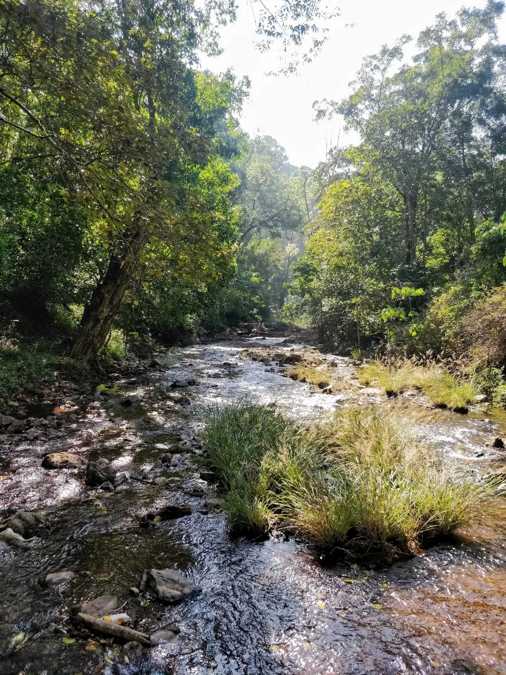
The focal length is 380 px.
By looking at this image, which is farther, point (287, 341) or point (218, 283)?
point (287, 341)

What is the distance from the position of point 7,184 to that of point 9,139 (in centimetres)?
470

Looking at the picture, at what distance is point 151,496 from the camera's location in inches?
171

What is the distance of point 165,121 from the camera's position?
37.6 feet

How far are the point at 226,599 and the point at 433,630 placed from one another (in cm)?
142

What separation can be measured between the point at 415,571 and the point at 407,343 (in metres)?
12.7

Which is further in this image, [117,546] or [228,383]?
[228,383]

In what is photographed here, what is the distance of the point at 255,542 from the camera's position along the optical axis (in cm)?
362

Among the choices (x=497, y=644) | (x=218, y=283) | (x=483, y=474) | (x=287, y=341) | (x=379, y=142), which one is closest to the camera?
(x=497, y=644)

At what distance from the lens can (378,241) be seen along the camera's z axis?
68.3ft

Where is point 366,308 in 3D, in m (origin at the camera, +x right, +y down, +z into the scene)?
(5.74, -1.45, 18.91)

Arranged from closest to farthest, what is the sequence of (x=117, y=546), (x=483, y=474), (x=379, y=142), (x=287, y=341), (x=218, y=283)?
(x=117, y=546) → (x=483, y=474) → (x=218, y=283) → (x=379, y=142) → (x=287, y=341)

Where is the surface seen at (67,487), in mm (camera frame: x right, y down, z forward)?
(-2138, 1728, 4328)

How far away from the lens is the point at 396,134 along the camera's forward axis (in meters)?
21.1

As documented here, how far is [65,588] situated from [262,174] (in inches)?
2194

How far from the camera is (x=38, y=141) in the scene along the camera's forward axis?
5.68 meters

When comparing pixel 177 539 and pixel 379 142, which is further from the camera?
pixel 379 142

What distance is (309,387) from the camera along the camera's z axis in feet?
36.9

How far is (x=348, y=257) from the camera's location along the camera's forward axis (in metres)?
21.3

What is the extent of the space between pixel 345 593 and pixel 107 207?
4.63 meters

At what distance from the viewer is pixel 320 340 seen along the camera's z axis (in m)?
27.9

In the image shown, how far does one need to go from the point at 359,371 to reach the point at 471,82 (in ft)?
64.9

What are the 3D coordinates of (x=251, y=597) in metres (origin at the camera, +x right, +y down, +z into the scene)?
(-0.01, 1.96, 2.83)
